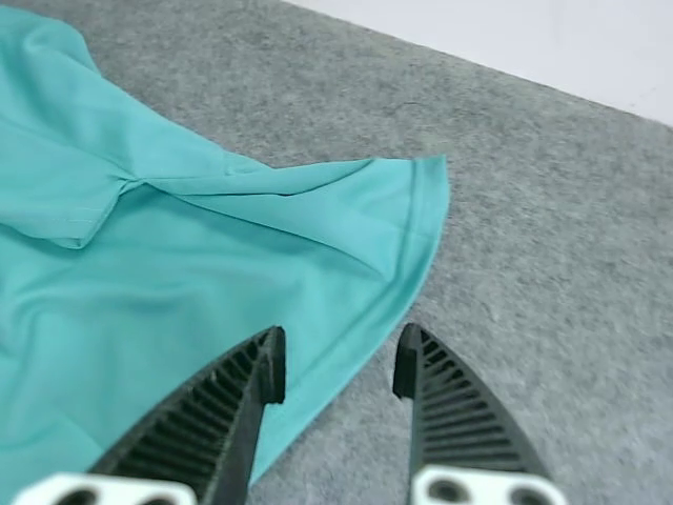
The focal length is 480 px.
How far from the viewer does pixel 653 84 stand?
355 millimetres

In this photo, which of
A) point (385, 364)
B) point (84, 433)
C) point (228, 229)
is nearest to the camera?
point (84, 433)

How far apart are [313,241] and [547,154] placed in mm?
185

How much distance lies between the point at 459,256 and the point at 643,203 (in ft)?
0.473

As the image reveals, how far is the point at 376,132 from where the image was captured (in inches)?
13.17

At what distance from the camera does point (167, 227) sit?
0.887 ft

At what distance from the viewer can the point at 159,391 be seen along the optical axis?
0.220 metres

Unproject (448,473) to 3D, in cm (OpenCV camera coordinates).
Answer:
(1.9, 3.6, 7.7)

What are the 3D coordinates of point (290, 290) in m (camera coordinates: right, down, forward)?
(-0.021, 0.024, 0.257)

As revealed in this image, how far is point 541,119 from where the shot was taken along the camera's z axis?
14.09 inches

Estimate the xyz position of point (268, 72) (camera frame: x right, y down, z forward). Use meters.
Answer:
(-0.045, -0.131, 0.359)

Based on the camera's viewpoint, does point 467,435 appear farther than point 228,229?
No

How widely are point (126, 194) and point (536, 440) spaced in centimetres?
25.1

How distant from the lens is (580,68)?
36.6cm

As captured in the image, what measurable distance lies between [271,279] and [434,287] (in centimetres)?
9.1

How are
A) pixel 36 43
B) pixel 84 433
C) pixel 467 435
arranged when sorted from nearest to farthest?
pixel 467 435 → pixel 84 433 → pixel 36 43

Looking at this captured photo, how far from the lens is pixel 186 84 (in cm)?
34.2

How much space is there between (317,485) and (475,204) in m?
0.191

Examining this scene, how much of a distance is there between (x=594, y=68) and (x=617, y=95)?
29mm

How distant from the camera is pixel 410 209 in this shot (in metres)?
0.297

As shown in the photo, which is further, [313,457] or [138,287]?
[138,287]

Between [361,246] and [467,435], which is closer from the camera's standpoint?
[467,435]

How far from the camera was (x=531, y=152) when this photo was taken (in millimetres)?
339
